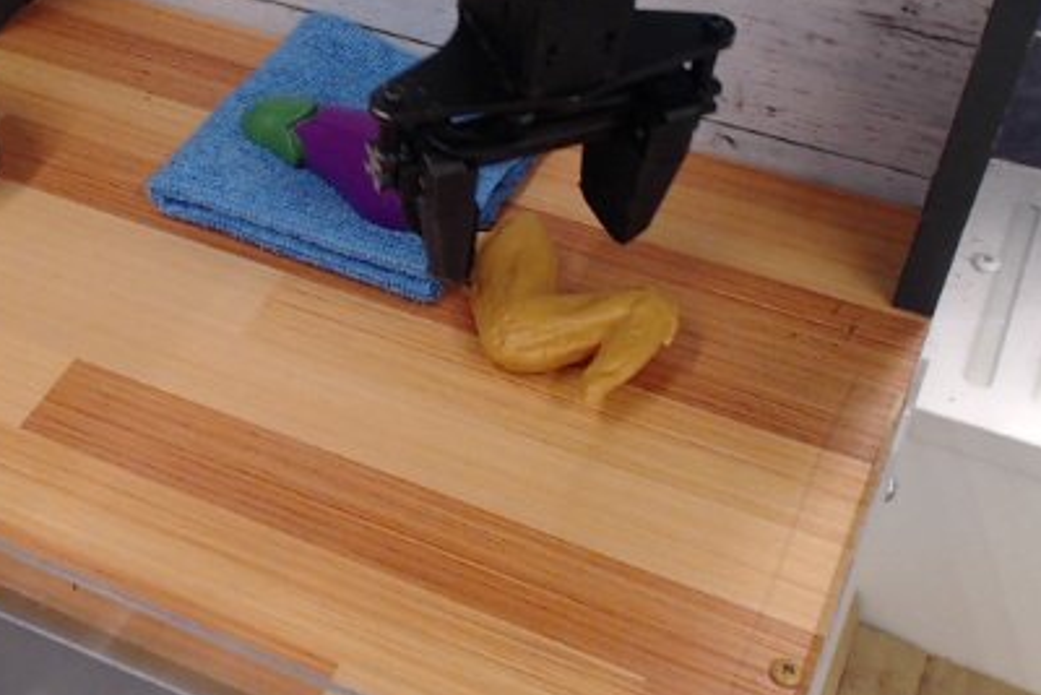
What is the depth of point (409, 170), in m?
0.421
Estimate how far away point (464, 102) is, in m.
0.405
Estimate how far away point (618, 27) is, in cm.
39.8
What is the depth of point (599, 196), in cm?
47.1
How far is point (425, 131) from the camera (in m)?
0.414
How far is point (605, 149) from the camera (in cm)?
46.0
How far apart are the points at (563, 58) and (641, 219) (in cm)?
7.5
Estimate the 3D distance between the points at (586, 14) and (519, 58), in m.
0.021
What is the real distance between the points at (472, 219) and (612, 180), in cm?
5.6
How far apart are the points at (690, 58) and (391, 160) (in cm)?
8.4
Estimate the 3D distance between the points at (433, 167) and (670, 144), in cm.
7.1
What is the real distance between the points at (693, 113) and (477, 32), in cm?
6.3
